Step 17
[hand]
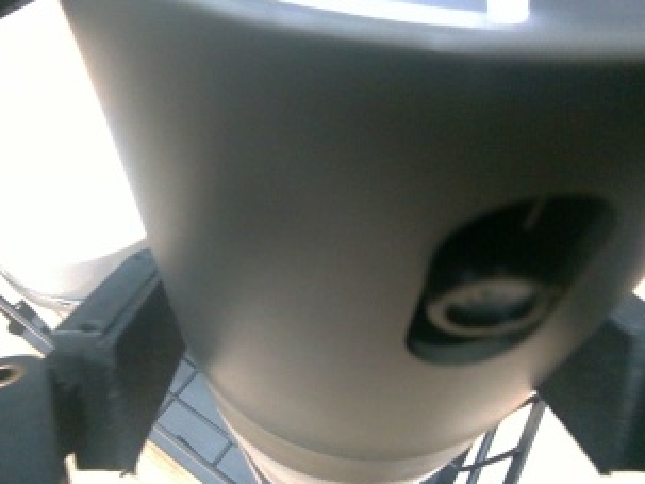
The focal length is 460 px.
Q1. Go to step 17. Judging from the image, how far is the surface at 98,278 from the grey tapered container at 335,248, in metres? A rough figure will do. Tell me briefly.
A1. Best guess: 0.10 m.

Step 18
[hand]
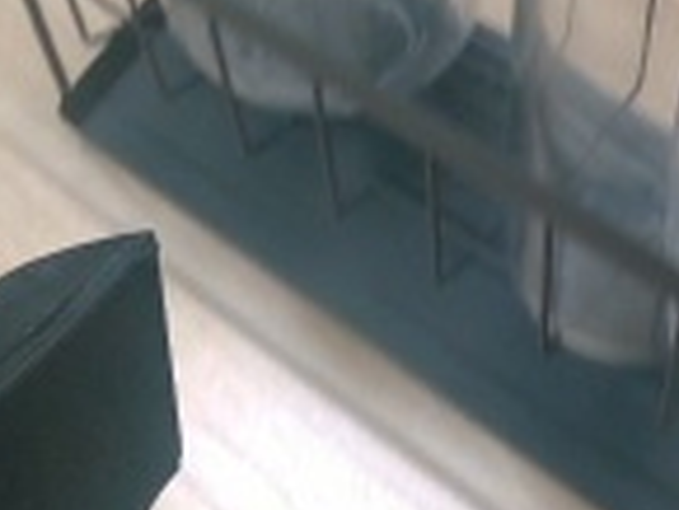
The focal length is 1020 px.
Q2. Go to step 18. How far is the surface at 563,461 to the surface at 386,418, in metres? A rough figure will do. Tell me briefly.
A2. About 0.05 m, straight-line.

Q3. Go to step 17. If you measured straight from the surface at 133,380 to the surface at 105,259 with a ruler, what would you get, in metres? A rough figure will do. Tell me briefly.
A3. It comes to 0.05 m.

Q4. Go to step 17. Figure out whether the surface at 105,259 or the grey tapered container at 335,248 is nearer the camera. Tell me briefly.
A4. Pretty sure it's the grey tapered container at 335,248.

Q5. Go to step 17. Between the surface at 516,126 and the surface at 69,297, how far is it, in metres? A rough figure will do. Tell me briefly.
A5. About 0.13 m.

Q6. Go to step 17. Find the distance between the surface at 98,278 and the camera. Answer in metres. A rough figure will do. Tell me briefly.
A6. Approximately 0.12 m.

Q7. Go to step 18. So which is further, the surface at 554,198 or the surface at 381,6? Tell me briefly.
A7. The surface at 381,6 is further.

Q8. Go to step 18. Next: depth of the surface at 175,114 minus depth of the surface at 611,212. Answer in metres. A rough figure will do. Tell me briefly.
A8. Depth difference is 0.13 m.

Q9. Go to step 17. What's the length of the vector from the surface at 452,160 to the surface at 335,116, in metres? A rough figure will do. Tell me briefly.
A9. About 0.01 m, straight-line.

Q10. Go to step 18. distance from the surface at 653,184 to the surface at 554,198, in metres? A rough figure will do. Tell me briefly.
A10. approx 0.02 m

